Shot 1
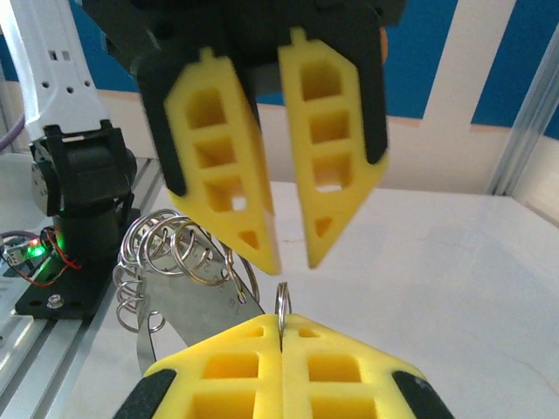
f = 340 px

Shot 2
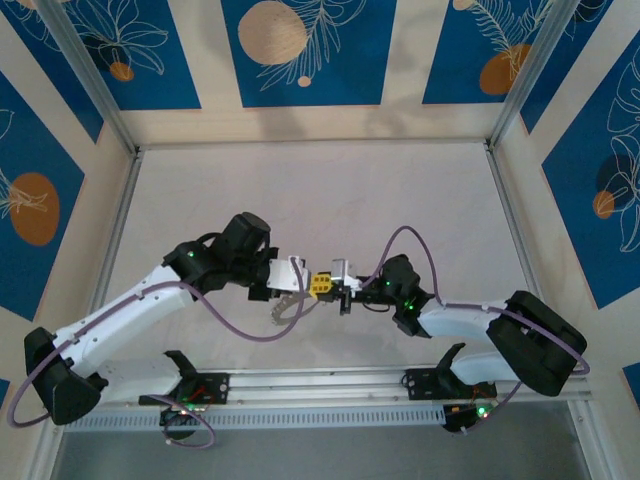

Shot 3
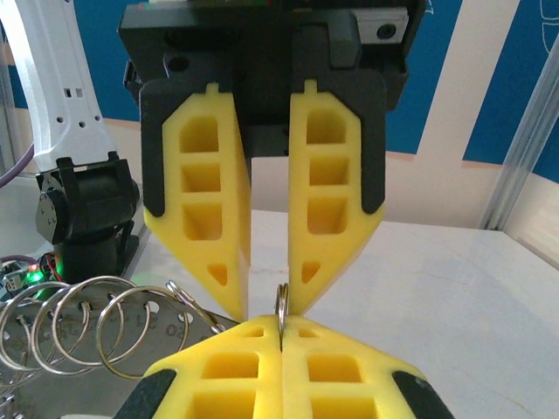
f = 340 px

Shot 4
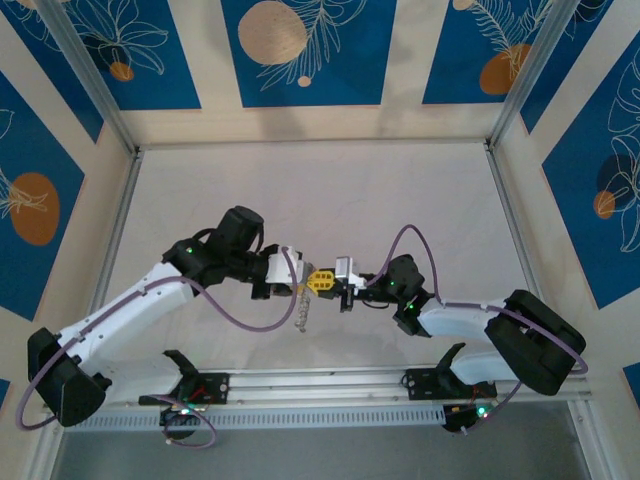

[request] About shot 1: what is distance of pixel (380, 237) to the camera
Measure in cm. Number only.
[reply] 51.2
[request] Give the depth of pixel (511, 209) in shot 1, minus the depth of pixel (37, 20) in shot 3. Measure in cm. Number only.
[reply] 36.6
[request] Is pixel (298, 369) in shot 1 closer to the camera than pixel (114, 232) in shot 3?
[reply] Yes.
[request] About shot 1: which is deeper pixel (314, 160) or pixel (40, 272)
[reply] pixel (40, 272)
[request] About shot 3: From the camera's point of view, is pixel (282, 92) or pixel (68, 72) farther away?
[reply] pixel (68, 72)
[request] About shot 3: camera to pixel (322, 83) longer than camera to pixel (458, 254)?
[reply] No.
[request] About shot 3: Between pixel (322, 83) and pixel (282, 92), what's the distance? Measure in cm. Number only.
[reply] 2.9
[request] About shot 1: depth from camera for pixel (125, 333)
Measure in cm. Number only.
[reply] 31.1
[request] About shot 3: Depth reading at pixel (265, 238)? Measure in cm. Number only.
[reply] 56.3
